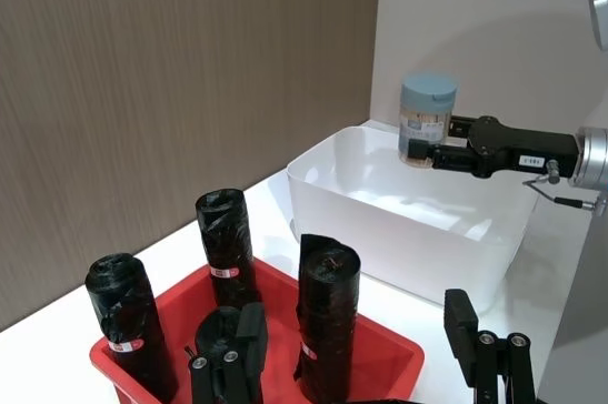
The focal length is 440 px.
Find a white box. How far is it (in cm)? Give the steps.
Location: (430, 231)
Edges: (289, 179), (516, 249)
Apparent size = sqrt((516 - 289)^2 + (249 - 179)^2) = 238 px
Actual size ≈ 27.4 cm
Distance = focal length * actual size / apparent size = 440 * 27.4 / 238 = 50.7 cm
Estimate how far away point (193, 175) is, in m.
0.634
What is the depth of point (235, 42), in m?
0.620
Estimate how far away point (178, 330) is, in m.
0.442
